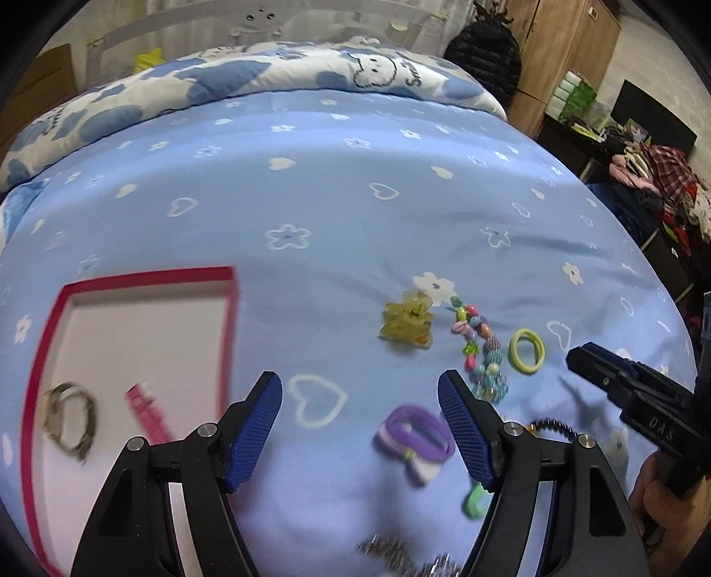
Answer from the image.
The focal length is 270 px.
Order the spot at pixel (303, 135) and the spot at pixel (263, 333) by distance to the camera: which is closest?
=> The spot at pixel (263, 333)
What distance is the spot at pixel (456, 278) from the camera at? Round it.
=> ~25 cm
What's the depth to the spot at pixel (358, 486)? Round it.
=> ~14 cm
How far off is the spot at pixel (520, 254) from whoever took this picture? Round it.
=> ~30 cm
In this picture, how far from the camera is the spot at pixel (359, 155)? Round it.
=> ~37 cm
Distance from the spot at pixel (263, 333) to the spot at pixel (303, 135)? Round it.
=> ~37 cm
